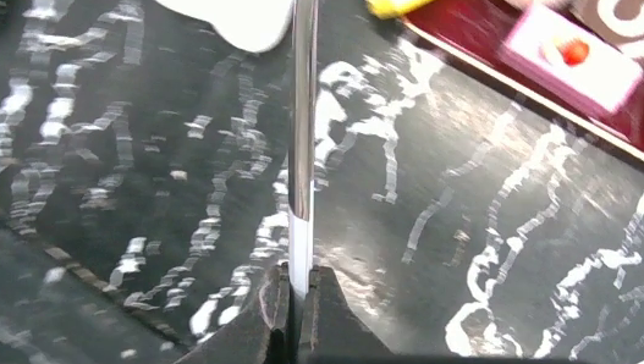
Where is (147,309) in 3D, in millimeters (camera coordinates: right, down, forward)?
(-121, 88, 362)

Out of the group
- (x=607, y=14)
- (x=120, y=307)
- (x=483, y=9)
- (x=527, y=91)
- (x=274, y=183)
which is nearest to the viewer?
(x=607, y=14)

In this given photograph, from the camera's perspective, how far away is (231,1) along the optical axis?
32.5cm

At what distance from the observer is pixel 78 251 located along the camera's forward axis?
370mm

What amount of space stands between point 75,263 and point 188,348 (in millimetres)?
101

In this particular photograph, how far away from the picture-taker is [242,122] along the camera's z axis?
1.137 feet

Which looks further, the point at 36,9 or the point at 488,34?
the point at 36,9

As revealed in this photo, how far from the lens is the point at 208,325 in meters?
0.35

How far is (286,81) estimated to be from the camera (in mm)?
340

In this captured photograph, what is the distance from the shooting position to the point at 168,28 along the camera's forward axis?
13.92 inches

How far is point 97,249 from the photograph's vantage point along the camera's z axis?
36.8 centimetres

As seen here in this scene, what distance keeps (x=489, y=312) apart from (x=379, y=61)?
0.17m

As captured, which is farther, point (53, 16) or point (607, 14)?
point (53, 16)

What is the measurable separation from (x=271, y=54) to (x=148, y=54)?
8.4 cm

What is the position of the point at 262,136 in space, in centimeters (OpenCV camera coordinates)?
(-3.8, -2.9, 34.4)

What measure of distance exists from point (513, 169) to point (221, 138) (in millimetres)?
184

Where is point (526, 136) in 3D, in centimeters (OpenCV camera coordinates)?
(12.2, -2.7, 31.6)

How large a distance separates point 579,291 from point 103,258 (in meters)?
0.31

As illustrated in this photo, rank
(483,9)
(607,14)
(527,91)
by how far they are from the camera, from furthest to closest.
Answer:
(483,9) > (527,91) > (607,14)

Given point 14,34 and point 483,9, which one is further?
point 14,34

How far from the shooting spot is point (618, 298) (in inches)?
12.13

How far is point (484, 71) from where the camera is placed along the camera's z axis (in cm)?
31.9

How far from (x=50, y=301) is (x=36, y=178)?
0.288 feet
